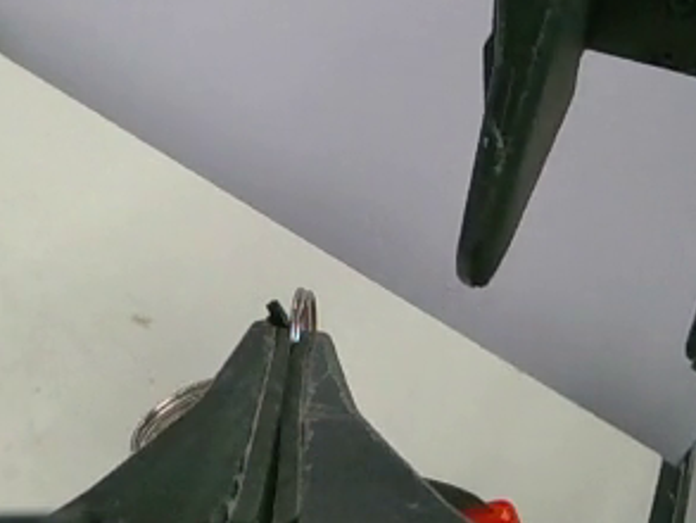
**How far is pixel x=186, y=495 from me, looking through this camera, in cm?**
Its depth is about 8.3 cm.

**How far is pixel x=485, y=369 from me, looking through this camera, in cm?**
Its depth is about 65.2 cm.

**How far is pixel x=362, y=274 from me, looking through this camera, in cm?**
Its depth is about 75.3 cm.

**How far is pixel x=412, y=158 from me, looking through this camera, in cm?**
Its depth is about 70.5 cm.

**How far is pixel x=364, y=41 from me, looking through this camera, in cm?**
Its depth is about 68.8 cm.

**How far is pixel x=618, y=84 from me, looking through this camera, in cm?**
Its depth is about 62.9 cm.

